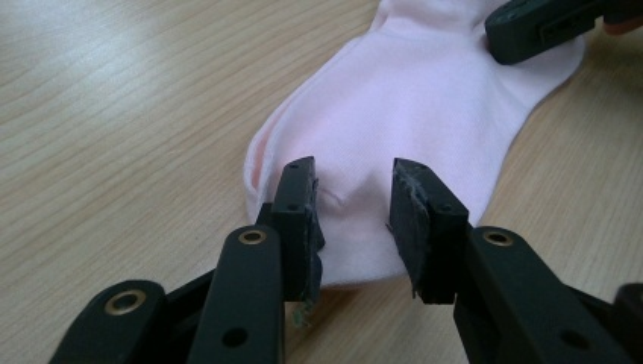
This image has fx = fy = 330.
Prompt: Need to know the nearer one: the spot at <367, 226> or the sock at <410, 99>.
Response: The spot at <367, 226> is closer.

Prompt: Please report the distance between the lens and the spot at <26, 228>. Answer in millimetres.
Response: It's roughly 100 mm from the lens.

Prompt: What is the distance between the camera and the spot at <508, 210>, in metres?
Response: I'd estimate 0.125 m.

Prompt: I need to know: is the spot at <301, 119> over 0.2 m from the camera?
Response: no

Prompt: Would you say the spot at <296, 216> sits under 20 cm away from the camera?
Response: yes

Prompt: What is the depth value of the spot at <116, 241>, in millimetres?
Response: Around 101 mm.

